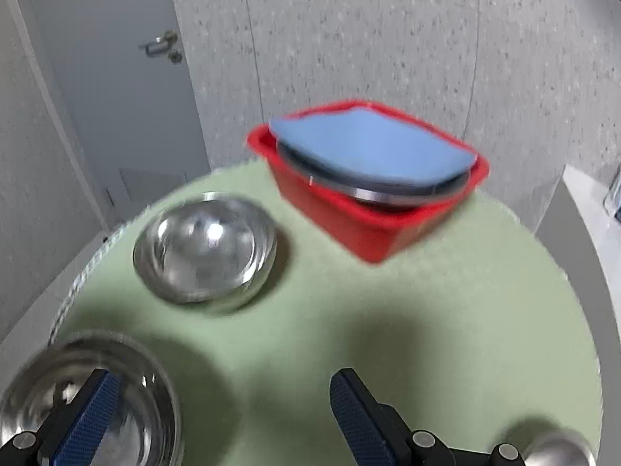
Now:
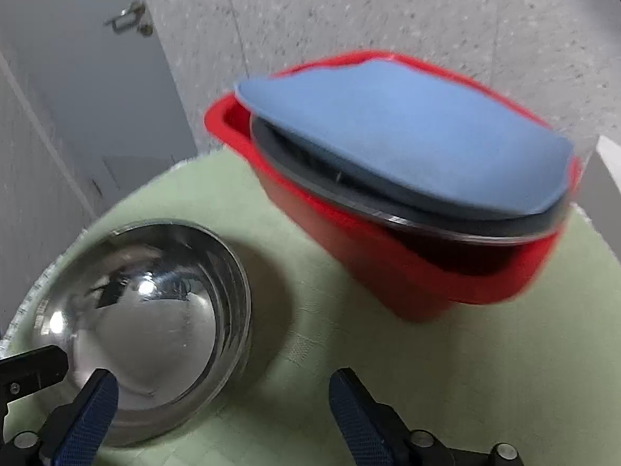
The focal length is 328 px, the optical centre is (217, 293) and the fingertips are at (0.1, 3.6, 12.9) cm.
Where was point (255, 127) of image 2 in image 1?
[279, 147]
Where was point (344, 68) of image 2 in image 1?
[336, 114]
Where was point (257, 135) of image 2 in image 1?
[280, 151]
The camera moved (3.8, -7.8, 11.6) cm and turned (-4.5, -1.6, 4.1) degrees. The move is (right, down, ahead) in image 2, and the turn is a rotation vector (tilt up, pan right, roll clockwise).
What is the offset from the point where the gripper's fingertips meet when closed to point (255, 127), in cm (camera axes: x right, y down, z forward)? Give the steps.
Match in image 1: (279, 147)
Lens distortion: too large to triangulate
Depth by eye ≈ 16.4 cm
Right of the camera ≈ 2.1 cm
Down from the camera ≈ -9.2 cm
From the fingertips = (right, down, depth) − fingertips = (2.1, -9.2, 16.4) − (0.1, 3.6, 12.9) = (2.0, -12.8, 3.5) cm
Is that point where the fingertips would close? no
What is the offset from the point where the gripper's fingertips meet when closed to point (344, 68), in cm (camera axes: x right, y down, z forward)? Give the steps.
Match in image 1: (336, 114)
Lens distortion: too large to triangulate
Depth by eye ≈ 18.8 cm
Right of the camera ≈ 9.4 cm
Down from the camera ≈ -16.7 cm
From the fingertips = (right, down, depth) − fingertips = (9.4, -16.7, 18.8) − (0.1, 3.6, 12.9) = (9.3, -20.3, 5.9) cm
Is that point where the fingertips would close? no
